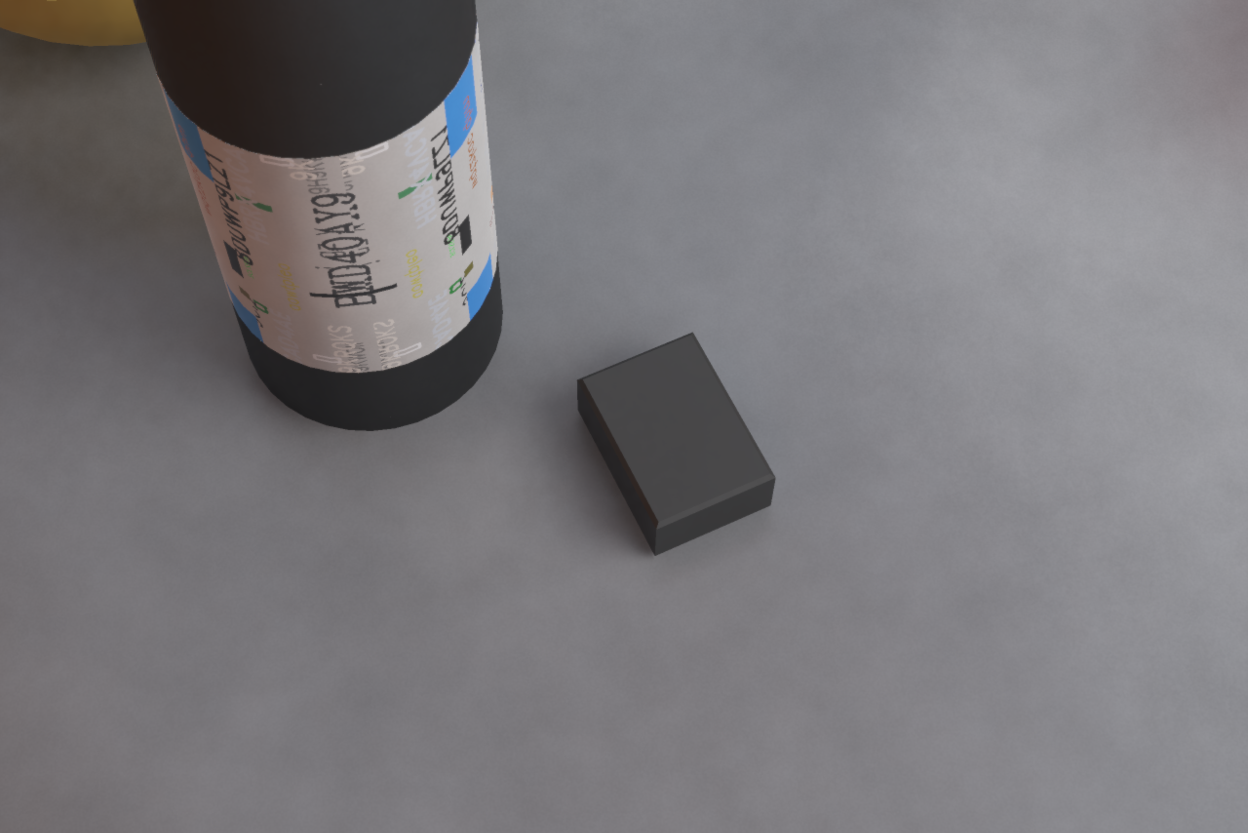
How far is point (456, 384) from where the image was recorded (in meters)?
0.644

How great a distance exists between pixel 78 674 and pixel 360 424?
119mm

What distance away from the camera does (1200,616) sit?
24.39 inches

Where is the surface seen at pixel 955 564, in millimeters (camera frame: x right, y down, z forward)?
(106, 47, 627)

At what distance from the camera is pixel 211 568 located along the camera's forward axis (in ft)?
2.048

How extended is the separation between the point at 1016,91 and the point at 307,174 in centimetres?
30.6

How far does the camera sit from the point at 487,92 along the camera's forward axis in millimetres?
712

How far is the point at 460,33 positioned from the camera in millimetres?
510

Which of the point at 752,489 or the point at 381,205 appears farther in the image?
the point at 752,489

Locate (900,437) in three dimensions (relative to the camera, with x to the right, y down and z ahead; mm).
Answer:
(91, 7, 648)

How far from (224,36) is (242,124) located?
3.6cm

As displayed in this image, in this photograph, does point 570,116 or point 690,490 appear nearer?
point 690,490

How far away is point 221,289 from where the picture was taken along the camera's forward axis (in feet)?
2.205

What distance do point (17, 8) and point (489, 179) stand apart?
0.178 metres

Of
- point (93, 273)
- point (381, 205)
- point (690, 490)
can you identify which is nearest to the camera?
point (381, 205)

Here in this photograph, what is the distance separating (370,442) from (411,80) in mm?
176

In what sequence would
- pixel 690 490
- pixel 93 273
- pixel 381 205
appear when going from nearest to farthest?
pixel 381 205
pixel 690 490
pixel 93 273

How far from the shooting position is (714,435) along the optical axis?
62.1 cm

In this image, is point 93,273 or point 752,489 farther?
point 93,273

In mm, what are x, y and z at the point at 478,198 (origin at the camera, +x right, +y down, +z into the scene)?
(-43, -64, 578)

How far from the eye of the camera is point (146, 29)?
0.495m

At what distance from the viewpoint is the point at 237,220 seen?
549 mm

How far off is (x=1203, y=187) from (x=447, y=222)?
0.289m
